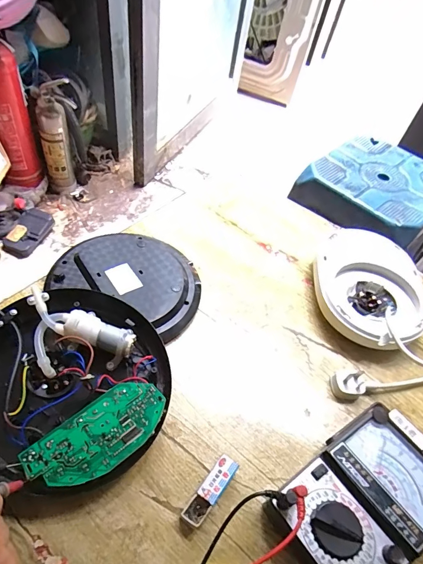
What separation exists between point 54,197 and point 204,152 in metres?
0.855

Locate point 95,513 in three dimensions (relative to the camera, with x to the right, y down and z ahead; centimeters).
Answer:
(-11.3, 22.6, 32.0)

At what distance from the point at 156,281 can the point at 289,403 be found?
0.239m

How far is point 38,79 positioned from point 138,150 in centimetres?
37.4

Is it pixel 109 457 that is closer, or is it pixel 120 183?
pixel 109 457

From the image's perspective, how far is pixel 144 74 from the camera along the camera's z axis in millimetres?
1247

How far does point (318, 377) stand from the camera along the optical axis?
1.539 ft

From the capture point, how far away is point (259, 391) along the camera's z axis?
445 mm

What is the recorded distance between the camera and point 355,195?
2.513 feet

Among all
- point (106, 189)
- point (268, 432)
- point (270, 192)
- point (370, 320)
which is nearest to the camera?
point (268, 432)

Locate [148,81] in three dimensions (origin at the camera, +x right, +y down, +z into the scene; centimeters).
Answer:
(-21.1, -63.1, 125.4)

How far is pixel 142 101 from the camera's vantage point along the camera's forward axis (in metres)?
1.289

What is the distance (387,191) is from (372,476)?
607 mm

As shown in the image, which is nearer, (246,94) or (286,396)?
(286,396)

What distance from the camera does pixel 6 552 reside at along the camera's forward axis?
0.656 ft

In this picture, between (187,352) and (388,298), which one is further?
(388,298)

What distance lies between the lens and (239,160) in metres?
2.230

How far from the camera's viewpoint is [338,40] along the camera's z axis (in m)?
2.462

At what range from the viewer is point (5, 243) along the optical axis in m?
1.114

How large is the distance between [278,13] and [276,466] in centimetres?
214.8

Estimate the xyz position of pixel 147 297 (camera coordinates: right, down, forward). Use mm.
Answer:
(-89, 23, 489)

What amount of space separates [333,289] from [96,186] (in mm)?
1114

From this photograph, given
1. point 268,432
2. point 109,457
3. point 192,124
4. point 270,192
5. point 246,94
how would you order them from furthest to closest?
point 270,192 → point 246,94 → point 192,124 → point 268,432 → point 109,457
